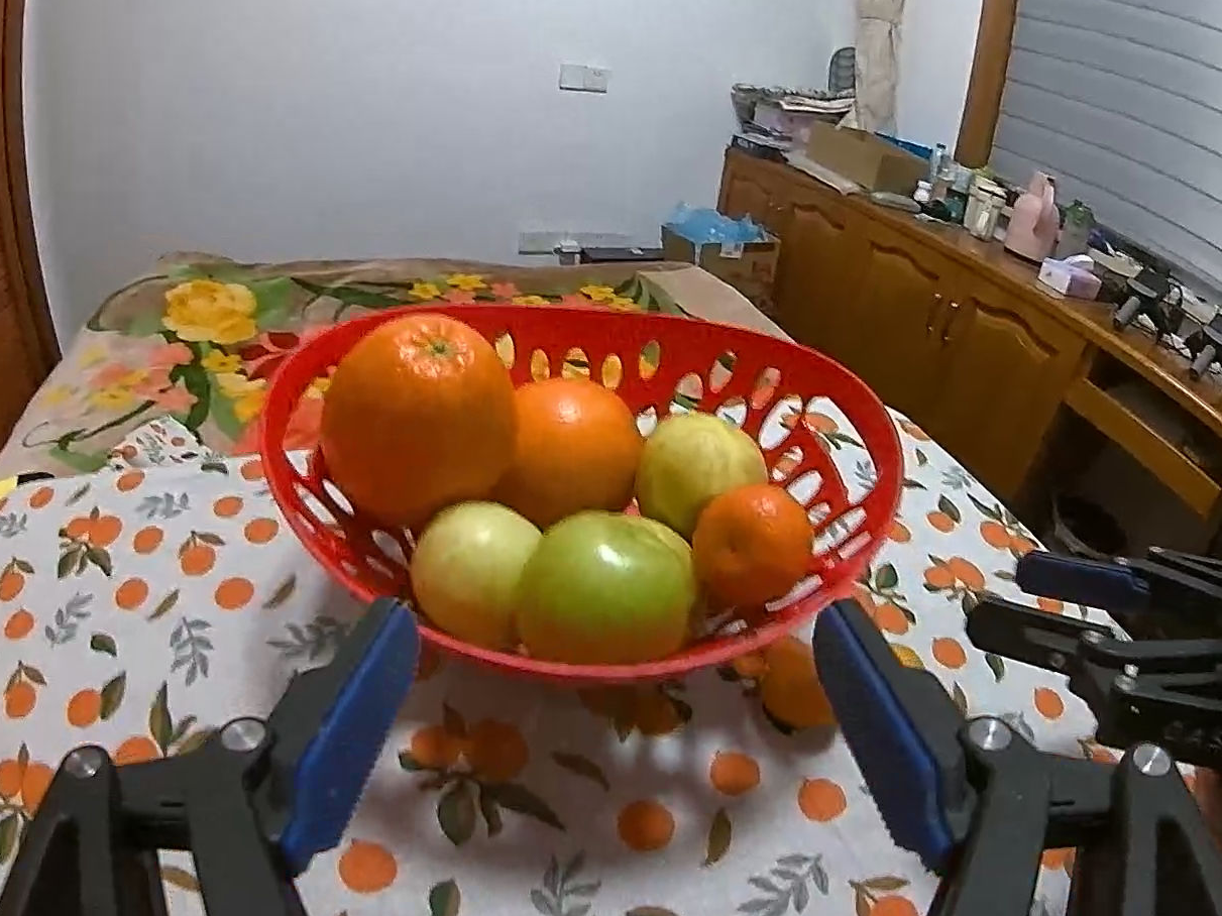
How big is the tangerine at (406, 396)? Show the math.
Real size ~ 6.8 cm
Opposite edges: (377, 327), (453, 502)
Apparent size = sqrt((453 - 377)**2 + (502 - 327)**2) = 191 px
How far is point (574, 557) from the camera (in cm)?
17.1
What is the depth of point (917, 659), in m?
0.266
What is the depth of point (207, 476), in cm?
30.8
